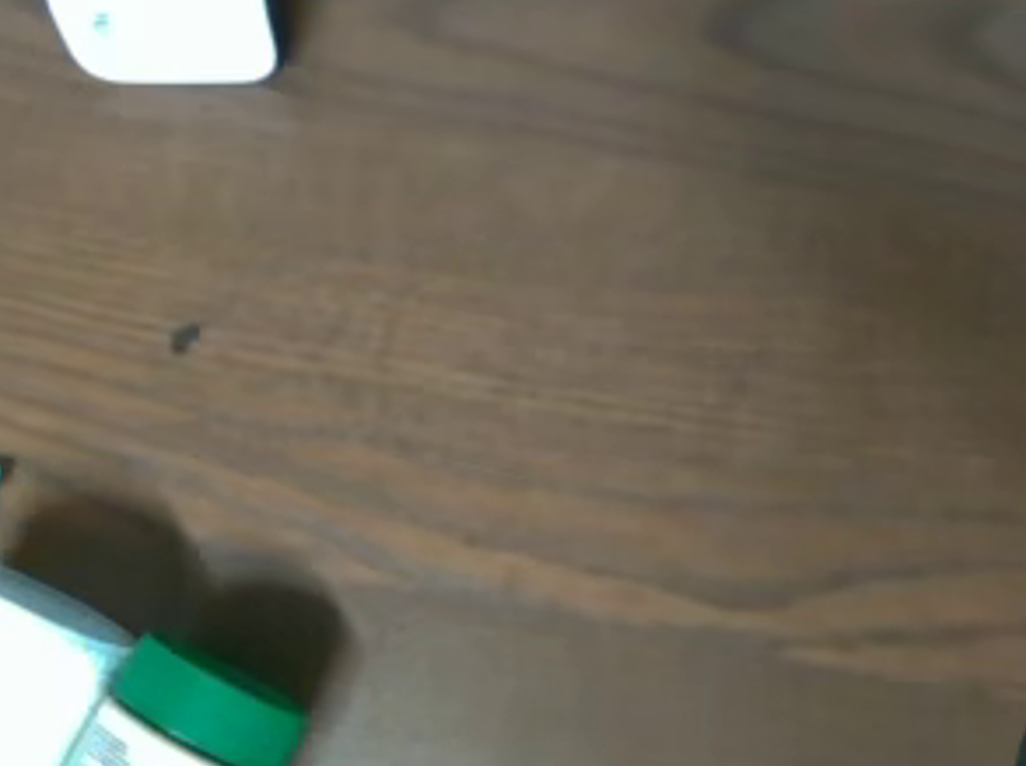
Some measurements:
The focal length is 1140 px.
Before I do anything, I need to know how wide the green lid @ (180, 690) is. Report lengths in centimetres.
Maybe 3cm.
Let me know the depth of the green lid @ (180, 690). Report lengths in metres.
Depth: 0.38m.
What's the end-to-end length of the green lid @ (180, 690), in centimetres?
6cm or so.
